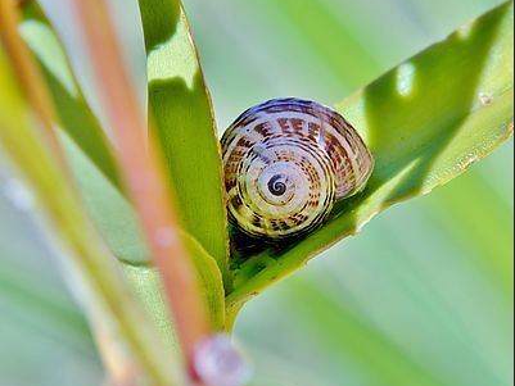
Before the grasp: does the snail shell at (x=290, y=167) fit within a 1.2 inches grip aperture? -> Yep.
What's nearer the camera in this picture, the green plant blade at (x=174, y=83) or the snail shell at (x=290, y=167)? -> The nearer one is the green plant blade.
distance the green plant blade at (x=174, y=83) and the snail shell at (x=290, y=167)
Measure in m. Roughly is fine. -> About 0.04 metres.
